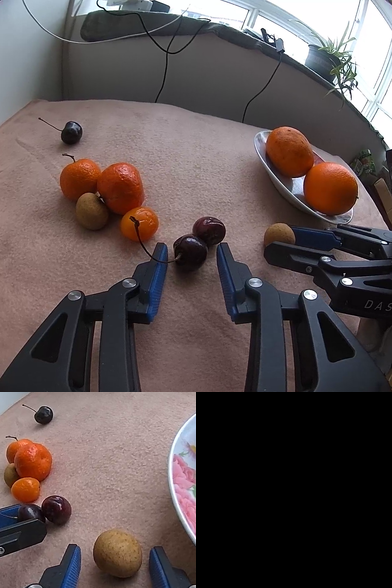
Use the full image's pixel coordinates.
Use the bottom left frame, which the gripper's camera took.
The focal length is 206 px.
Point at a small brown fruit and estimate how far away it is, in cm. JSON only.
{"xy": [118, 557], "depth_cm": 10.8}
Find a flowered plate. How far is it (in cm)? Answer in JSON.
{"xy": [191, 495], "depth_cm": 11.6}
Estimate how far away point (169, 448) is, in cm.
17.8
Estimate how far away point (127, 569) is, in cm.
10.9
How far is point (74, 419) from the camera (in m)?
0.26
